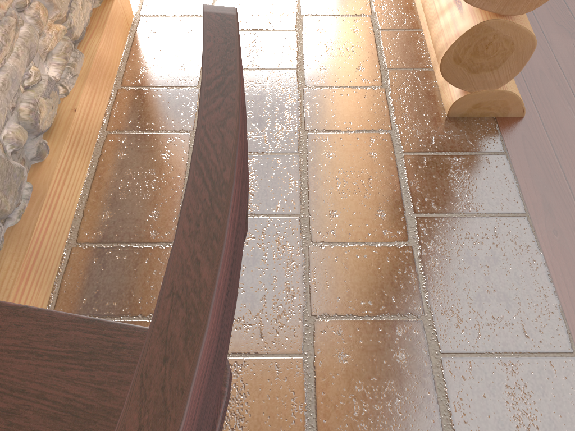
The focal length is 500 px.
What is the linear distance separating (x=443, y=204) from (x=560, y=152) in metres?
0.57

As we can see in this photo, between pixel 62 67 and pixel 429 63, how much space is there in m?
1.57

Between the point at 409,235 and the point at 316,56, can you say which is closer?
the point at 409,235

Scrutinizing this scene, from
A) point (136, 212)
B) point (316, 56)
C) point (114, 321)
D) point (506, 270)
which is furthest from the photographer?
point (316, 56)

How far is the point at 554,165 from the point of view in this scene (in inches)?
76.4

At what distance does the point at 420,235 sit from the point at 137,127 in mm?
1216

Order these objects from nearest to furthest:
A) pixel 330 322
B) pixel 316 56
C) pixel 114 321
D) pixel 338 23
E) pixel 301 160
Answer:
pixel 114 321 → pixel 330 322 → pixel 301 160 → pixel 316 56 → pixel 338 23

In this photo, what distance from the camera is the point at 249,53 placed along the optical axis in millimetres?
2346

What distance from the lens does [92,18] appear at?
7.07 ft

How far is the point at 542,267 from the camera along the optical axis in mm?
1678

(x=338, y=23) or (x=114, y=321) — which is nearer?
(x=114, y=321)

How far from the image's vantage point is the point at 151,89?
2197 mm

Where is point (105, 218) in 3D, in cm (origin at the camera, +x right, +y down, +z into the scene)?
(-65, 1, 179)

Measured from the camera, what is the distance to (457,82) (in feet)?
6.41

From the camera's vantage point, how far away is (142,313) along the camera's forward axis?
5.19 feet

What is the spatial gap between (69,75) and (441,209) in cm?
147

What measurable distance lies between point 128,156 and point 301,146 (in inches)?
27.0

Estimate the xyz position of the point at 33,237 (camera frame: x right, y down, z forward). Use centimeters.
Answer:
(-77, 7, 151)

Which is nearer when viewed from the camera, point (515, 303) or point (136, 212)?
point (515, 303)

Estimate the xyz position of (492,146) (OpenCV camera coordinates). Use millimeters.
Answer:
(825, -279, 2001)

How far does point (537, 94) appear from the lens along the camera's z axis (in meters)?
2.18

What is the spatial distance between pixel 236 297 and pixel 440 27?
1959 millimetres

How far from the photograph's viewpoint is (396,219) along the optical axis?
1.79m
